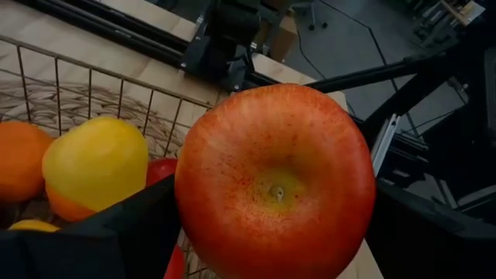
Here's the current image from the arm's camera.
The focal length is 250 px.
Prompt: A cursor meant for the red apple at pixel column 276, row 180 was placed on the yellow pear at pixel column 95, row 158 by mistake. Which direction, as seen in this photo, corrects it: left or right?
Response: Right.

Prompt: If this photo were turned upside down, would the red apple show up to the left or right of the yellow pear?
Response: Left.

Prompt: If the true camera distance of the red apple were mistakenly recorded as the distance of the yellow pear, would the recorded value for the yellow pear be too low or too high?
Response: Too low.

